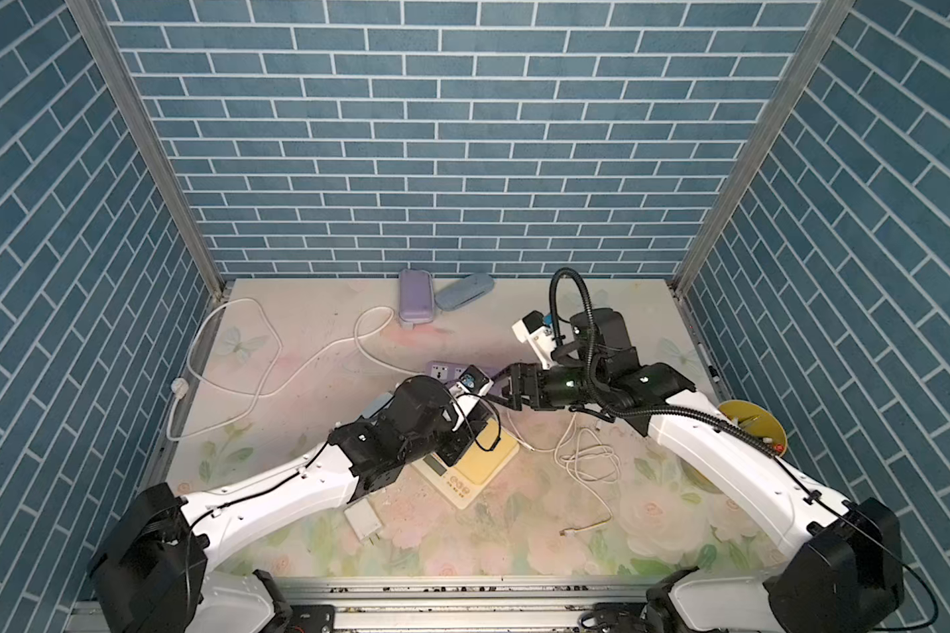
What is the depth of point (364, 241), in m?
1.172
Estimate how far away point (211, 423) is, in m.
0.989
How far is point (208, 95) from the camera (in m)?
0.900
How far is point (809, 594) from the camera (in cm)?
42.3
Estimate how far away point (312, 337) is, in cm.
113.1
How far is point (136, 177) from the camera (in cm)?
94.7
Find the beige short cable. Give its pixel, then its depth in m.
(604, 521), 0.860 m
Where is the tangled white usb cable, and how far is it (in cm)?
(591, 460), 93.1 cm
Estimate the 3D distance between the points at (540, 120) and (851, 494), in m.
0.822
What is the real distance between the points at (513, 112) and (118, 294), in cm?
80.3
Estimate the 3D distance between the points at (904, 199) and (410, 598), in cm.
94.8
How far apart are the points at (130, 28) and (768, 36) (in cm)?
107.9
